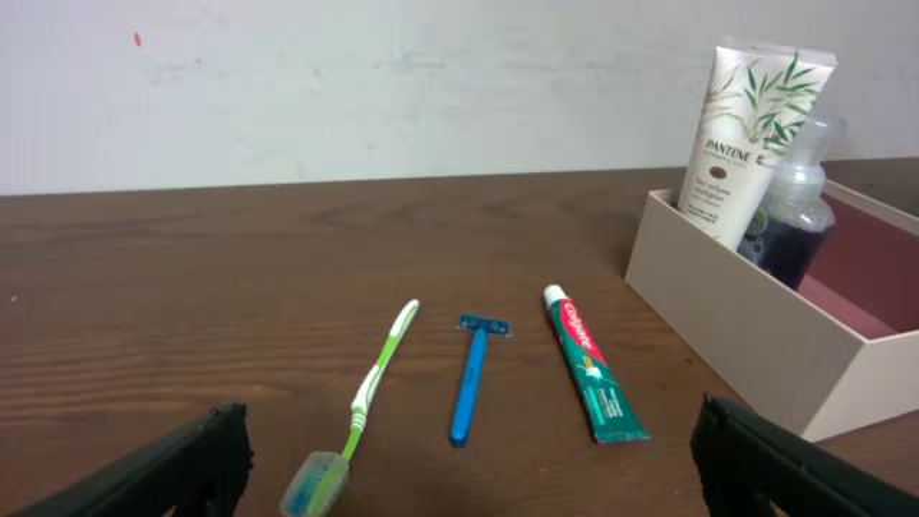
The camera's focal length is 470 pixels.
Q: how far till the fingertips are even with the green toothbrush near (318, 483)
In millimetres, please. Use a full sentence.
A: For the fingertips to be even with the green toothbrush near (318, 483), the arm must advance 97 millimetres.
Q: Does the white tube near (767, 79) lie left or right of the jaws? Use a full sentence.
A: Measured against the claw, the white tube near (767, 79) lies right.
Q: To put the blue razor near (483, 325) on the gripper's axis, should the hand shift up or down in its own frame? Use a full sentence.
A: To aim directly at the blue razor near (483, 325), the end effector must shift, in its own frame, down.
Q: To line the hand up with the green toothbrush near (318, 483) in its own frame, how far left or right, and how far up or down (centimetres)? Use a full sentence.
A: To center the green toothbrush near (318, 483) on the tool axis, the gripper moves 7.6 centimetres left and 14.1 centimetres down.
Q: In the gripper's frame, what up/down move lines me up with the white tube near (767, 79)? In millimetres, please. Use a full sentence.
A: For the arm to point straight at the white tube near (767, 79), its up/down shift in the end effector's frame is 46 millimetres up.
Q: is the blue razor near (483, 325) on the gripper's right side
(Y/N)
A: Y.
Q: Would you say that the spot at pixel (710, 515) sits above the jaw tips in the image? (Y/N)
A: N.
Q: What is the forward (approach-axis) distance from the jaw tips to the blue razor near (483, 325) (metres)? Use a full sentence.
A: Counting only the direction the gripper points, the blue razor near (483, 325) is ahead of the jaw tips by 0.233 metres.
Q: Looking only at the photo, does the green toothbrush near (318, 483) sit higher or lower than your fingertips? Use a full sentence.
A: The green toothbrush near (318, 483) is lower in the photo.
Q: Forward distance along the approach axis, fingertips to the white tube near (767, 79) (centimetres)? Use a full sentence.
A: The white tube near (767, 79) lies ahead of the gripper tips, along the gripper axis, by 24.3 centimetres.
